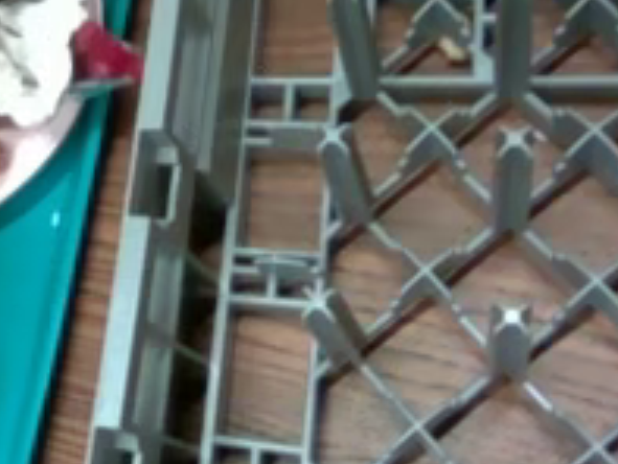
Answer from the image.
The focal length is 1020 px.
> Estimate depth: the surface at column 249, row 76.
Depth: 41.6 cm.
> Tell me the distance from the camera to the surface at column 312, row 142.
Maybe 41.4 cm.
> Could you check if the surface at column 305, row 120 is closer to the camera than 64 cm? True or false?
True
